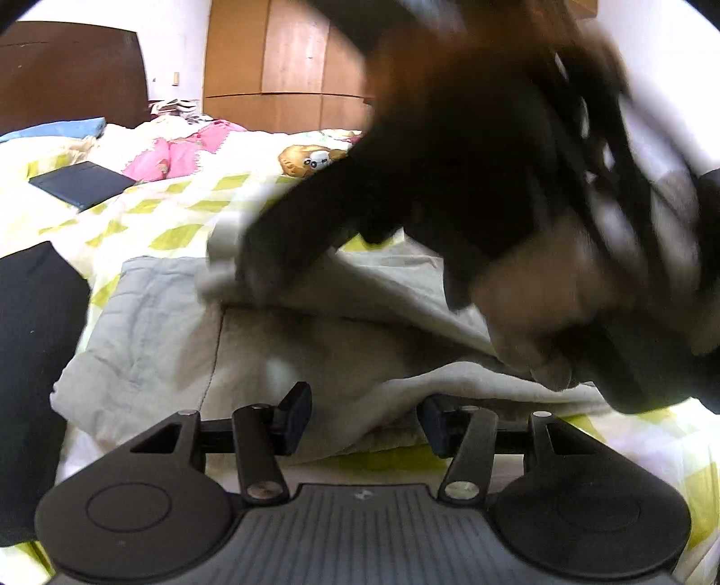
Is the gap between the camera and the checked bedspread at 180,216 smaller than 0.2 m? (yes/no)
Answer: no
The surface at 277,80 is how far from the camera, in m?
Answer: 1.763 m.
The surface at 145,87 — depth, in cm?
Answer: That's 93.5 cm.
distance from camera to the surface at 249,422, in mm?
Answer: Around 89 mm.
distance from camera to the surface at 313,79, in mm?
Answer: The camera is 1783 mm from the surface at 313,79.
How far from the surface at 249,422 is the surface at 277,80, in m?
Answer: 2.337 m
